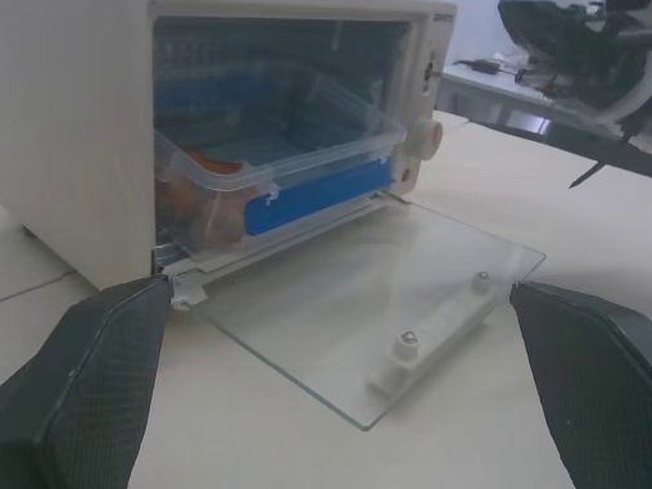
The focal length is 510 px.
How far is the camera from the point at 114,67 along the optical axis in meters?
0.215

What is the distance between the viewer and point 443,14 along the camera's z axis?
361mm

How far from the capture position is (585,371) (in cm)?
7.7

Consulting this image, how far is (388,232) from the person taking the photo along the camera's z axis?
1.425 ft

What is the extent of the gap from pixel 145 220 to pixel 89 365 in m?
0.193

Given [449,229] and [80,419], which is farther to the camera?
[449,229]

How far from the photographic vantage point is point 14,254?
0.325 m

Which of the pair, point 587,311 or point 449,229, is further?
point 449,229

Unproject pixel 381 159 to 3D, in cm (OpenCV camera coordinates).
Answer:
(3.9, -6.0, 36.3)

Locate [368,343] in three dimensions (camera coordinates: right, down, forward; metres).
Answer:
(0.026, 0.060, 0.304)

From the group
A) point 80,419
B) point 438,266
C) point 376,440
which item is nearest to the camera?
point 80,419

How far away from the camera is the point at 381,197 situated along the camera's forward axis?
41.8cm

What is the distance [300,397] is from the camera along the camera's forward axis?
259 mm

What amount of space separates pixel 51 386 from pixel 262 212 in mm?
224

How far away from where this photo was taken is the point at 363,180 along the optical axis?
35.1 cm

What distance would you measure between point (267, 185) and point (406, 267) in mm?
155

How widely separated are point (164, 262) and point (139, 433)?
19.4 centimetres

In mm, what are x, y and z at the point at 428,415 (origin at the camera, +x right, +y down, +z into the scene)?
(53, 89, 261)

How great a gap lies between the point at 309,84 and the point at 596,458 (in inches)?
15.40

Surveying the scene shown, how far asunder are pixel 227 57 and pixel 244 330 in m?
0.220

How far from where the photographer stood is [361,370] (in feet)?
0.928

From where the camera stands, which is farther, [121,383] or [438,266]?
[438,266]

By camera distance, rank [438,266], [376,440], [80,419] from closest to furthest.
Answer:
[80,419] < [376,440] < [438,266]
